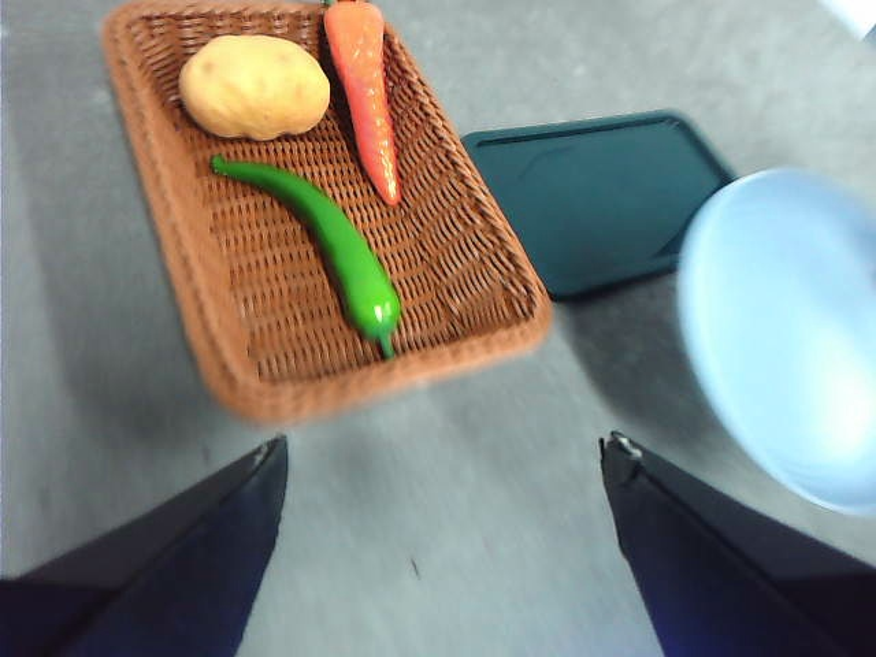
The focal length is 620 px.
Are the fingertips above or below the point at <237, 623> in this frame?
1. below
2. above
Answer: 2. above
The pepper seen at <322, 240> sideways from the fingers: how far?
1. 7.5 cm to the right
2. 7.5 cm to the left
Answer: 2. 7.5 cm to the left
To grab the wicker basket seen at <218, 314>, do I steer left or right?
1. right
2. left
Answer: 2. left
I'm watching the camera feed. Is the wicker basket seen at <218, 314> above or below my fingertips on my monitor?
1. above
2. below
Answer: 1. above
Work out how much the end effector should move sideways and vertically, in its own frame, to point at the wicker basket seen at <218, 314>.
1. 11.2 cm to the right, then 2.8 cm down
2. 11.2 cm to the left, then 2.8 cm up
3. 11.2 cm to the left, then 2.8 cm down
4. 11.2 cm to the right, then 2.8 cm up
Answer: 3. 11.2 cm to the left, then 2.8 cm down
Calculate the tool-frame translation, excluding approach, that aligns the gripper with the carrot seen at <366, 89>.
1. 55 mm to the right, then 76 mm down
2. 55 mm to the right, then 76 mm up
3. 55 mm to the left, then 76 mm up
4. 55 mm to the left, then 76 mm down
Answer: 3. 55 mm to the left, then 76 mm up
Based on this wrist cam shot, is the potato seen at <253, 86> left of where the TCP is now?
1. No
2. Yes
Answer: 2. Yes
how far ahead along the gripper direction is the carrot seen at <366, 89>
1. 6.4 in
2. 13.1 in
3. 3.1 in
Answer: 2. 13.1 in
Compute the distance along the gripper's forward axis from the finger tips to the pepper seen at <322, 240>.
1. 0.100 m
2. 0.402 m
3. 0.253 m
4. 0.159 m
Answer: 3. 0.253 m
